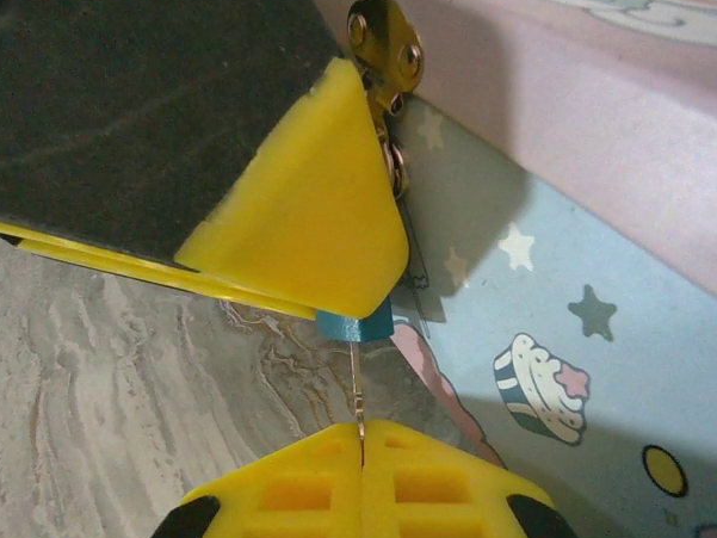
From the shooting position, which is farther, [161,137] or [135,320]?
[135,320]

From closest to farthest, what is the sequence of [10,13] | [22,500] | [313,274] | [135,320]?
[10,13], [313,274], [22,500], [135,320]

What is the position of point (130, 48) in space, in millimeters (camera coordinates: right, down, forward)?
(-25, -24, 50)

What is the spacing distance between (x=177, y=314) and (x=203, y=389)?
1.36 inches

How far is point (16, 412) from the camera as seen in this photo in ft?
0.529

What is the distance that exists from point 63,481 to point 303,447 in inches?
4.42

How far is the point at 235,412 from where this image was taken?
0.151 meters

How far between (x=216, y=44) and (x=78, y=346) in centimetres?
15.9

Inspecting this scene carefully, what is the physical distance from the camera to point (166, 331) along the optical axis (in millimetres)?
172

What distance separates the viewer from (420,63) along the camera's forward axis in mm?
69

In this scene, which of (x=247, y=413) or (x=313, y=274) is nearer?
(x=313, y=274)

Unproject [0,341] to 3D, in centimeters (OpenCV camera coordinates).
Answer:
(-14.0, 2.8, 17.9)

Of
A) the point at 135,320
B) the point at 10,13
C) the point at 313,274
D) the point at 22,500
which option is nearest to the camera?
the point at 10,13

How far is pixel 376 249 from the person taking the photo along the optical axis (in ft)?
0.244

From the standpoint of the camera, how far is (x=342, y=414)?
146 mm

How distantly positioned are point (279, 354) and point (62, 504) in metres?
0.079

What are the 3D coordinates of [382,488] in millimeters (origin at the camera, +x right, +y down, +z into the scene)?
(3, 31, 66)

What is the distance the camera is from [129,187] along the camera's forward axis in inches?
1.98

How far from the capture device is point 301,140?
5.8 centimetres

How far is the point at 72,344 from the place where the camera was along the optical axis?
0.573 feet

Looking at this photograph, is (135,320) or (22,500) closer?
(22,500)

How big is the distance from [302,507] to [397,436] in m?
0.020
